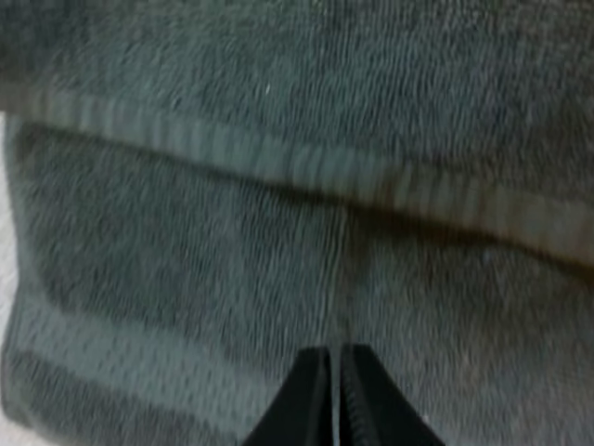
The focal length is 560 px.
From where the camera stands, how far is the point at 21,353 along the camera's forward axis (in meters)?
0.259

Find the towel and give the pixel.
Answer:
[279,261]

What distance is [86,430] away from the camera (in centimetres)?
25.7

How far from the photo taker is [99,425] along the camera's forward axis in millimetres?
253

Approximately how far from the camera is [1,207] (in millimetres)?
238

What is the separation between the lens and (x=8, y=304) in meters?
0.251

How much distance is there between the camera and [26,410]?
0.270 meters

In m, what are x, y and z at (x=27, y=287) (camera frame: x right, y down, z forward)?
(-0.119, 0.024, 0.245)

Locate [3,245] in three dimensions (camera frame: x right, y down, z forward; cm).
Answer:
(-12.8, 0.6, 24.3)

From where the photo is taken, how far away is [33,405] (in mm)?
267

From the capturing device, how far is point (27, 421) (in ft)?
0.895
